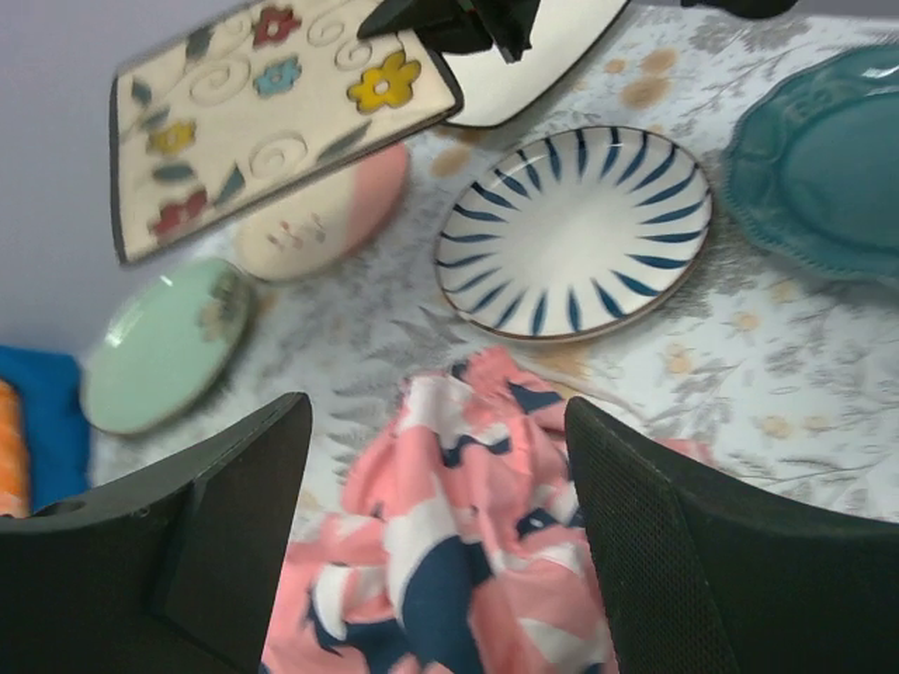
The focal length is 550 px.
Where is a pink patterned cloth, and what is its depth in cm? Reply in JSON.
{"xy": [454, 567], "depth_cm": 22.3}
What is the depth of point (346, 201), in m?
0.553
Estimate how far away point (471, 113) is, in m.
0.531
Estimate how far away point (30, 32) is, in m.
0.493
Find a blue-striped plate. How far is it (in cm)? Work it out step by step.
Position in the image: (582, 230)
Edges: (447, 298), (701, 171)
Apparent span = √((701 − 447)² + (298 − 171)²) = 284 px
Real span ≈ 19.9 cm
Distance from the camera = focal length × real span ÷ apparent span = 550 × 19.9 ÷ 284 = 38.5 cm
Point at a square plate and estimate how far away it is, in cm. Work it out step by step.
Position in the image: (270, 97)
Edges: (112, 170), (407, 32)
Apparent span = √((407 − 112)² + (170 − 32)²) = 326 px
Real span ≈ 19.5 cm
Distance from the camera = focal length × real span ÷ apparent span = 550 × 19.5 ÷ 326 = 32.9 cm
